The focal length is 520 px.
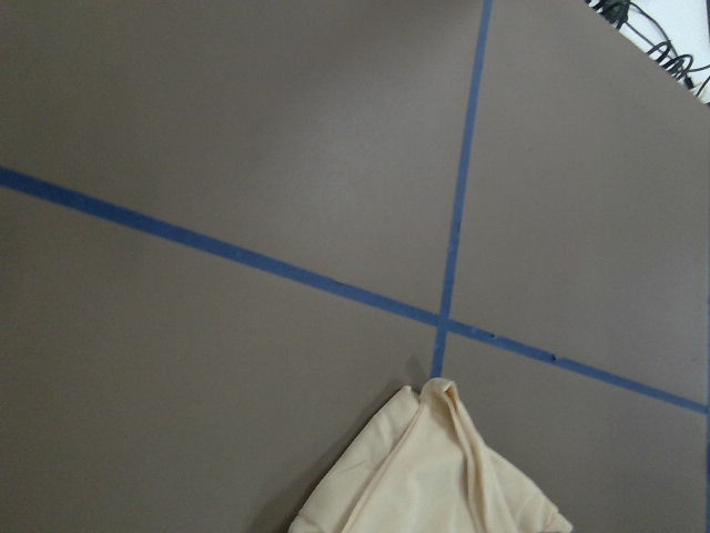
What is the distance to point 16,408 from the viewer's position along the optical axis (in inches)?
9.90

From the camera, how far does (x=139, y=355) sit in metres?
0.283

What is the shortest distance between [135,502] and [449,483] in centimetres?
21.2

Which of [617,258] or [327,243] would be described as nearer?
[327,243]

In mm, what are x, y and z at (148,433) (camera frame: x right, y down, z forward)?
(-113, 89, 280)

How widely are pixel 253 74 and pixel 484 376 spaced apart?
281 millimetres

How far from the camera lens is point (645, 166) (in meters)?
0.578

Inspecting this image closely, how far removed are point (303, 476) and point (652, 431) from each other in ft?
1.270

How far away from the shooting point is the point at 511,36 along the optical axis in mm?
489

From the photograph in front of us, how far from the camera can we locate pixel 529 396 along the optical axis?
0.432m

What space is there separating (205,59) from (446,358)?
0.268 metres

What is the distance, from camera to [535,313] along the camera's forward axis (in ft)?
1.465

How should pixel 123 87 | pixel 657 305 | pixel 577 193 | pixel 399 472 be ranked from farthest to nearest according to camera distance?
1. pixel 657 305
2. pixel 577 193
3. pixel 399 472
4. pixel 123 87

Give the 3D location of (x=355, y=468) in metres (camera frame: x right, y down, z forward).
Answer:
(0.000, 0.129, 0.336)

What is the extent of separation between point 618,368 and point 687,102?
379mm

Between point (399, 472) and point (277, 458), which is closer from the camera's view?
point (277, 458)

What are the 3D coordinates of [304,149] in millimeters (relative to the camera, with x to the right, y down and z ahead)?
(-35, -83, 356)

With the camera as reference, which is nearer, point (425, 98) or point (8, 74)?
point (8, 74)

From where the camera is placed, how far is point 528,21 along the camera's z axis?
507mm

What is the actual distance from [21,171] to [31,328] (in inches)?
3.21

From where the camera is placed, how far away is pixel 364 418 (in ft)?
1.152

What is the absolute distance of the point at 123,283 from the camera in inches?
11.18

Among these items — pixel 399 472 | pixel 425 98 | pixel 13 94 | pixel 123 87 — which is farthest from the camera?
pixel 425 98
